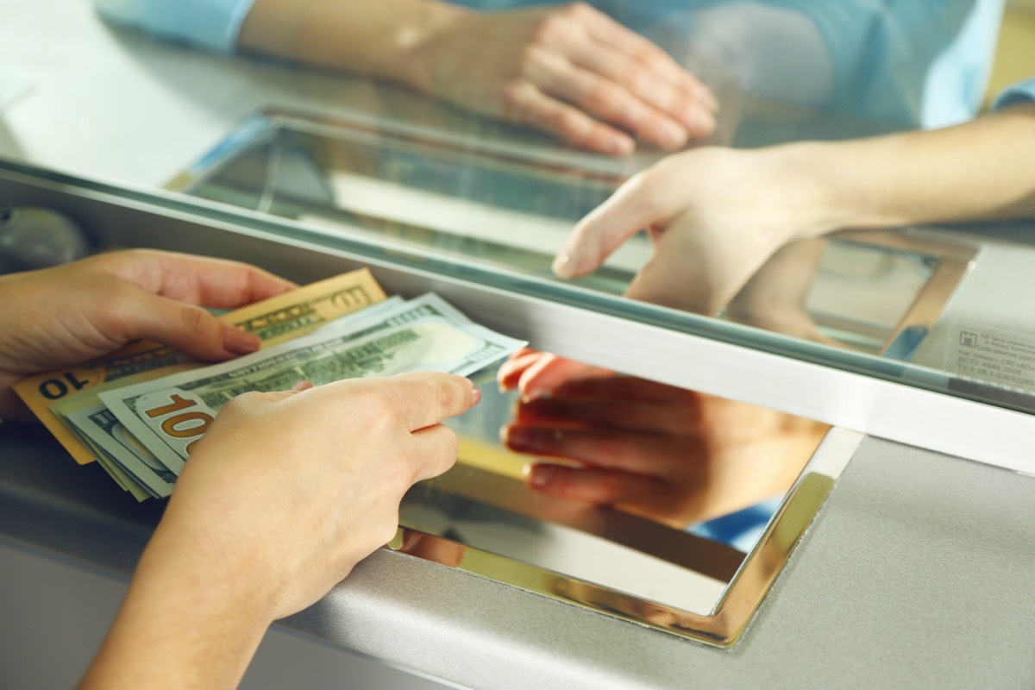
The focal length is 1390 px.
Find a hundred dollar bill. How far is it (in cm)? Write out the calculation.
Pixel: (309, 359)
Endpoints: (119, 418), (526, 343)
Size in pixels = sqrt((526 - 119)^2 + (418 - 343)^2) = 414 px
Physical size ≈ 14.0 cm
Distance = focal length * physical size / size in pixels = 1390 * 14.0 / 414 = 47.0 cm
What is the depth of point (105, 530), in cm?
41.5
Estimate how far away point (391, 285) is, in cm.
51.6
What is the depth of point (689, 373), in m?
0.48
